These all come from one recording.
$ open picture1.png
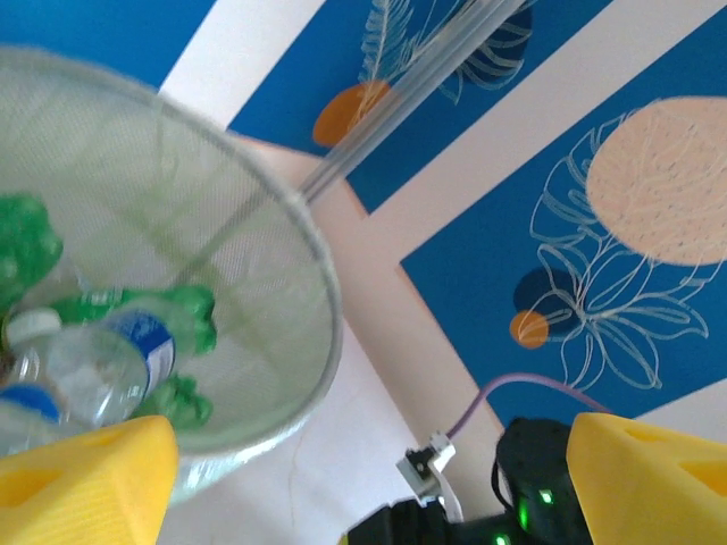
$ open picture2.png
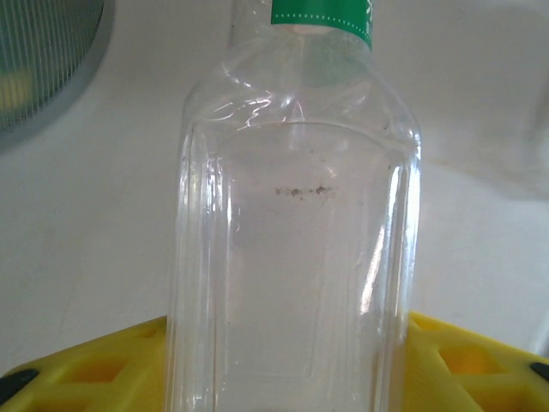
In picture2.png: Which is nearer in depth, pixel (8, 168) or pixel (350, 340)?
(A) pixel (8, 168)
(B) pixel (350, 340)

B

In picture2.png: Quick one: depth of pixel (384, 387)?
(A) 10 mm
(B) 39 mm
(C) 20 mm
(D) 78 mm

D

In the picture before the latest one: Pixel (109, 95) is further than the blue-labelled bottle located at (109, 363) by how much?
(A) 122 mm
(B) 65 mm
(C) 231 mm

B

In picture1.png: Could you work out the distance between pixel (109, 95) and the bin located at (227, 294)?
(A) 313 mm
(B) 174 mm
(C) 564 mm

B

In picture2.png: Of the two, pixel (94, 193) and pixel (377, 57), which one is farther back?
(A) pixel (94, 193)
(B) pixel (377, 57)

B

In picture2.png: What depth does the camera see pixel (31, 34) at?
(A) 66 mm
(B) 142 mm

B

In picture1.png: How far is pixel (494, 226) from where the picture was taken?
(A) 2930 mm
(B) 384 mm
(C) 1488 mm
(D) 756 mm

D

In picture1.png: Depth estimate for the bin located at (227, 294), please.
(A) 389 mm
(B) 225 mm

A

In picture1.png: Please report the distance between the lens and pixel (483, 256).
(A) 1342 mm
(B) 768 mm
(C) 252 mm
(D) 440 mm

B

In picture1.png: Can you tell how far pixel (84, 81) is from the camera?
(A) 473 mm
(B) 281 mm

B

